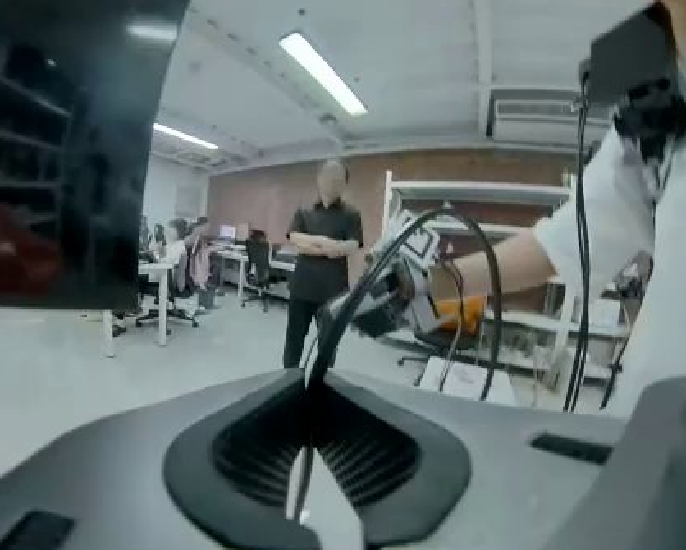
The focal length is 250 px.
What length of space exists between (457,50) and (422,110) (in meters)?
1.125

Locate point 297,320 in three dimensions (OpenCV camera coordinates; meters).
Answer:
(-0.288, 0.301, 1.579)

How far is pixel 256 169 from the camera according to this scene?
456.6cm

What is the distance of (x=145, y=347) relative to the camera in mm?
1806

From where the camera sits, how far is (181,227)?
7.559 ft

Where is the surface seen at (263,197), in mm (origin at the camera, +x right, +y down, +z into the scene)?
(-1539, -1509, 4512)

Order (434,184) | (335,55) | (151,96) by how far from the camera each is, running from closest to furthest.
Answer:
(151,96)
(335,55)
(434,184)

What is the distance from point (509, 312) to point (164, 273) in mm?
3375

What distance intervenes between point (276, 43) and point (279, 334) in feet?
10.205

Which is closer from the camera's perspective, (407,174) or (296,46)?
(296,46)

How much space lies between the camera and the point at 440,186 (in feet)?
8.221

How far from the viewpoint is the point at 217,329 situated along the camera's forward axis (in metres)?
2.643

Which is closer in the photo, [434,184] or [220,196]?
[434,184]

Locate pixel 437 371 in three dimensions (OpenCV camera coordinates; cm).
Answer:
(58.7, 59.8, 147.7)

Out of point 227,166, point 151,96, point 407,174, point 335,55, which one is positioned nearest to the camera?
point 151,96

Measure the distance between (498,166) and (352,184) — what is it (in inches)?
81.86

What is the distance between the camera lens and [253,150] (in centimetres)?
437.8

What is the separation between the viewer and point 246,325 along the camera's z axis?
9.716 ft

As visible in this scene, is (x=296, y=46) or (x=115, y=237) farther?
(x=296, y=46)

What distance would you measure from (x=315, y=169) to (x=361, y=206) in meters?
1.113

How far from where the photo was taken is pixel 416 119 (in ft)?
9.734

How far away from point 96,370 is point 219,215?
173.16 inches

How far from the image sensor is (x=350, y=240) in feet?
4.998
